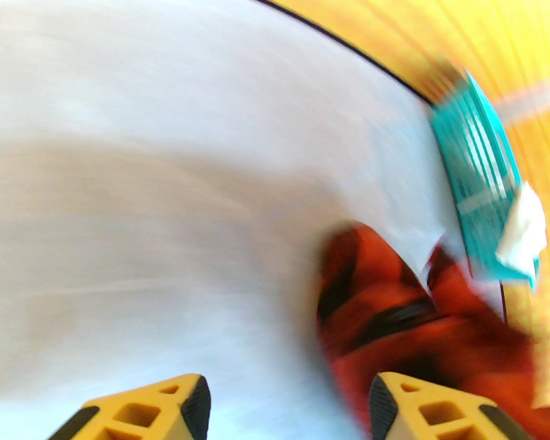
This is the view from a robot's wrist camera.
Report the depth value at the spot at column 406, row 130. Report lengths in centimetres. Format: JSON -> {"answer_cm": 38.3}
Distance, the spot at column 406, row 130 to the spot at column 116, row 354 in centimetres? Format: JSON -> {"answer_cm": 39.6}
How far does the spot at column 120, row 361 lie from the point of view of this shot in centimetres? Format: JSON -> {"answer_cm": 12.2}
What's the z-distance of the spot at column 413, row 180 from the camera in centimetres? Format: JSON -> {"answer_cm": 35.5}
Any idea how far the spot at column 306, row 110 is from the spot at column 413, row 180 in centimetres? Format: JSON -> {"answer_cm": 17.5}
